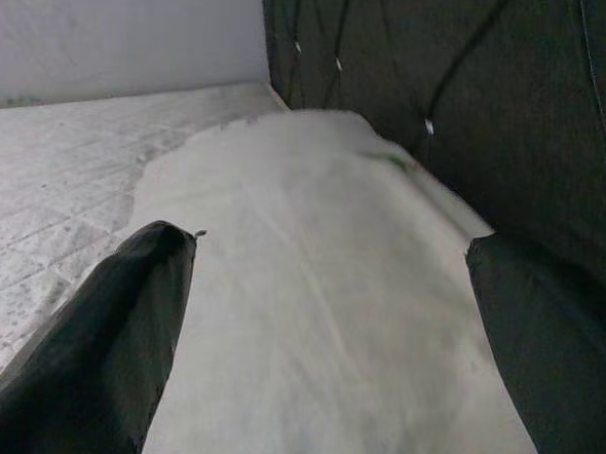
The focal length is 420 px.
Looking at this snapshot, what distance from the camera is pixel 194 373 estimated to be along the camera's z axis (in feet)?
0.656

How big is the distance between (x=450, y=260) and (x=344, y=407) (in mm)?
108

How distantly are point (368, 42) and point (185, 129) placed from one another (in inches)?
22.48

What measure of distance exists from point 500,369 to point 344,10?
589 mm

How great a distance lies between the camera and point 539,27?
0.247 metres

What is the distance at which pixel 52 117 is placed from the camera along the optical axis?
1093 mm

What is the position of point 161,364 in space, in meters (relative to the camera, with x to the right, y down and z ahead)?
(-0.027, 0.026, 0.080)

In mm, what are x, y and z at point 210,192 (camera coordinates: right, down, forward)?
(-73, -27, 330)

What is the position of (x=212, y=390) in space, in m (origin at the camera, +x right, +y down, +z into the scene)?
(-0.042, 0.076, 0.193)

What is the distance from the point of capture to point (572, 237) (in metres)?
0.246

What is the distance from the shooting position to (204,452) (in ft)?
0.566

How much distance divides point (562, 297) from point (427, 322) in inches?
5.52

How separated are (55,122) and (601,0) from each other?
3.772 ft

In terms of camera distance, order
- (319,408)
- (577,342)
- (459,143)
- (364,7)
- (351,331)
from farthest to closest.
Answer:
(364,7)
(459,143)
(351,331)
(319,408)
(577,342)

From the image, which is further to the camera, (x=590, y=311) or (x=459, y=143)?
(x=459, y=143)

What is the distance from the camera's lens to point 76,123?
1030 millimetres

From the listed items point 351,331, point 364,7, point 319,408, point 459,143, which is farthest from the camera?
point 364,7

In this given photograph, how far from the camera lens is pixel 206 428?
179mm

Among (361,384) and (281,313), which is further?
(281,313)

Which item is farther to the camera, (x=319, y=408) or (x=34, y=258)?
(x=34, y=258)

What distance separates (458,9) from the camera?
32.2 centimetres

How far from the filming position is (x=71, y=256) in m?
0.544
